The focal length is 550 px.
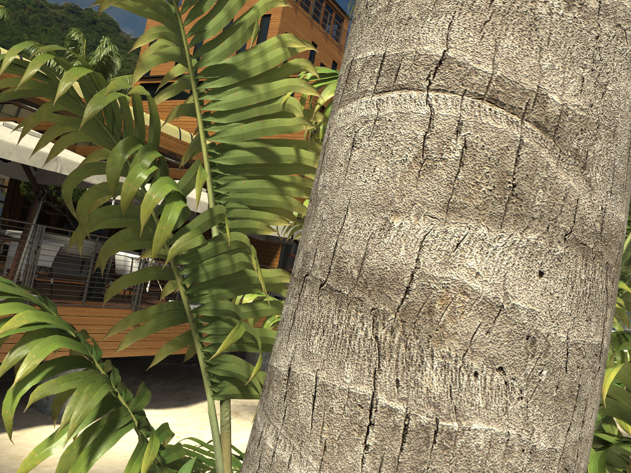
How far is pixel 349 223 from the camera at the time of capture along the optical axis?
602mm

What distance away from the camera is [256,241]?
54.2 ft

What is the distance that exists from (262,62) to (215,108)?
0.24m

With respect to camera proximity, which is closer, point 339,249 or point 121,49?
point 339,249

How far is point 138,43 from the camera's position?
7.47ft

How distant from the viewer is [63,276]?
1183 cm

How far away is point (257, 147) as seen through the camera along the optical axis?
211 cm

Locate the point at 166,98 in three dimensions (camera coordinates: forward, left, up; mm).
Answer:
(2329, 637, 545)

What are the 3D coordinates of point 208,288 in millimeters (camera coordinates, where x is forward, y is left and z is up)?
(2008, 393, -230)

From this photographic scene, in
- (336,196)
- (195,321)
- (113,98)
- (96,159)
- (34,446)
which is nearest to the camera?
(336,196)

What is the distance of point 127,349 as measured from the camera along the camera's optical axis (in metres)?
8.16

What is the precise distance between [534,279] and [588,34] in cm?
27

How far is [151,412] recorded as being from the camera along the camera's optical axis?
29.7ft

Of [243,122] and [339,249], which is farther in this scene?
[243,122]

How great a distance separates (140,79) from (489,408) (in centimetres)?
2174

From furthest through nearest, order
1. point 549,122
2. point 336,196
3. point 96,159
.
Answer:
point 96,159, point 336,196, point 549,122

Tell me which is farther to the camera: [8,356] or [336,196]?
[8,356]

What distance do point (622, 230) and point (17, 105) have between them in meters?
10.7

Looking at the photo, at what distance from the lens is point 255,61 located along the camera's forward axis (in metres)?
2.03

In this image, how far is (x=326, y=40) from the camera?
3215 centimetres

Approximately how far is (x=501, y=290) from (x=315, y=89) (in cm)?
154

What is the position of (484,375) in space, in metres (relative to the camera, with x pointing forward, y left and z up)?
(0.52, -0.16, -0.14)

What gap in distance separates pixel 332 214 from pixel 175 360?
45.4 ft
